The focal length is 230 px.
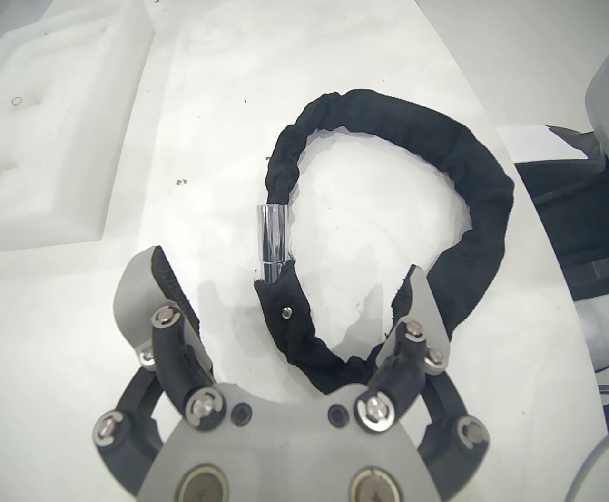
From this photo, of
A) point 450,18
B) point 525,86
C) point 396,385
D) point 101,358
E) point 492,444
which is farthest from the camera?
point 450,18

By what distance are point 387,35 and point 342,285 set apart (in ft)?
0.978

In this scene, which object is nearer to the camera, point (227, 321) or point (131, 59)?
point (227, 321)

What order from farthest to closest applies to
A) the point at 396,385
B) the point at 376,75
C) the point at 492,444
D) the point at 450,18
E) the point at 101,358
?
the point at 450,18 > the point at 376,75 > the point at 101,358 > the point at 492,444 > the point at 396,385

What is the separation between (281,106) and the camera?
0.216 metres

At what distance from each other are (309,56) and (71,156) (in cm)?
24.7

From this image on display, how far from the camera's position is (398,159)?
0.625 feet

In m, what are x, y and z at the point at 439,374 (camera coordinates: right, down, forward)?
(0.052, 0.042, 0.078)

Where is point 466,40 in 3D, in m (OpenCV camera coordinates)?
(0.849, -1.047, 0.992)

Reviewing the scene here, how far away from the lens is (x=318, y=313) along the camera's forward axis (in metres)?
0.154

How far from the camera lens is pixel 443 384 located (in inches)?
2.95

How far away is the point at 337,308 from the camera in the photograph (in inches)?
6.08

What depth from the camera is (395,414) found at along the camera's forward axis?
0.058 m

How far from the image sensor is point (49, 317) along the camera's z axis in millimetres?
159

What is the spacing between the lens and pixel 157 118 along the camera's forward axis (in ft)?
0.722

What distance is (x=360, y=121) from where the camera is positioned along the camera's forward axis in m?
0.189

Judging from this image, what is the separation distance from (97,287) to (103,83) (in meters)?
0.187

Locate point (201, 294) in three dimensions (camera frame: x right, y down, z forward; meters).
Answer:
(-0.064, 0.028, 0.162)

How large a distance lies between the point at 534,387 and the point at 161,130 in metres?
0.359

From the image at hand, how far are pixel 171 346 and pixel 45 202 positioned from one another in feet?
0.560

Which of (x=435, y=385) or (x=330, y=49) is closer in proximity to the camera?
(x=435, y=385)

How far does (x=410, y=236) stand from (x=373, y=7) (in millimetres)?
316

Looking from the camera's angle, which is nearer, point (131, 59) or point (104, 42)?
point (104, 42)
